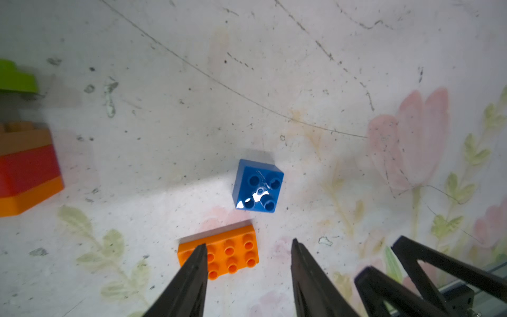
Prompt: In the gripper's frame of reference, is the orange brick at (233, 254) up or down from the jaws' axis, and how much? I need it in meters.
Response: In the gripper's own frame, the vertical correction needed to align with the orange brick at (233, 254) is 0.050 m down.

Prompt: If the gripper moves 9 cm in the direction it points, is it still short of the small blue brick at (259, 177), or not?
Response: Nope

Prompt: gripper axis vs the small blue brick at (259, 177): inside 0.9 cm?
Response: Nope

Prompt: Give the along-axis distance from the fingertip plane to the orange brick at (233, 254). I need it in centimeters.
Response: The gripper's remaining advance to be level with the orange brick at (233, 254) is 3.5 cm.

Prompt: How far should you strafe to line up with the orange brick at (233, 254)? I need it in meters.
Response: The sideways correction needed to align the end effector with the orange brick at (233, 254) is 0.014 m left.

